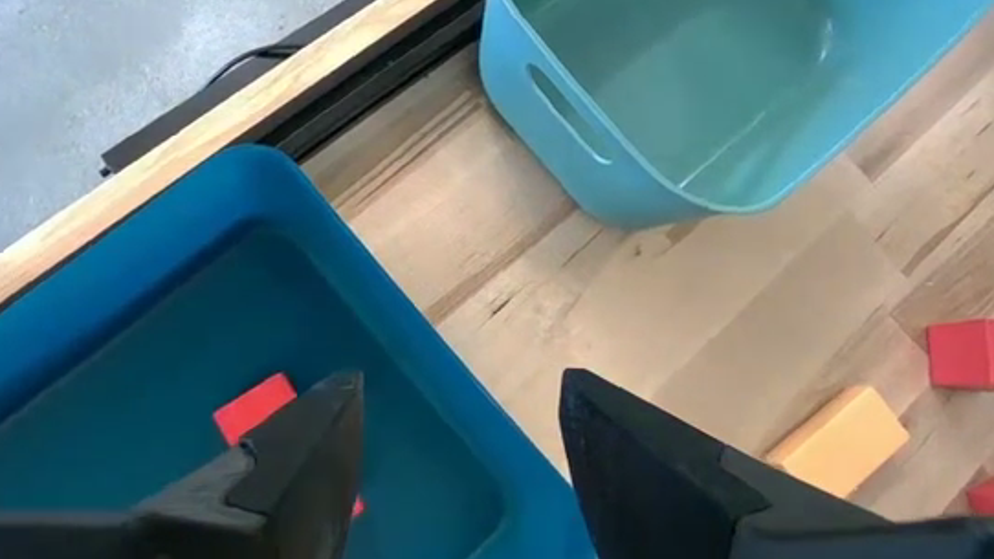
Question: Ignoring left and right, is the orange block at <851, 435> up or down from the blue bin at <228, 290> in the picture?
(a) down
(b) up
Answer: a

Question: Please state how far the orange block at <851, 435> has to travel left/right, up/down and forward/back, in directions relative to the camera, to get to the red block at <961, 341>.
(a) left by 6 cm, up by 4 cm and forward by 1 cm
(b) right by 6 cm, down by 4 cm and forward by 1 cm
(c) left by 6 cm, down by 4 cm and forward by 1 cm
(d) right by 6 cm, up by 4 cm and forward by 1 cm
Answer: d

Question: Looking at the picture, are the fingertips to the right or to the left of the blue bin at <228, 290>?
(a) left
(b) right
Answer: b

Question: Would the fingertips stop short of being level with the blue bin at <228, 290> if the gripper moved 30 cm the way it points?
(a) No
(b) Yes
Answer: a

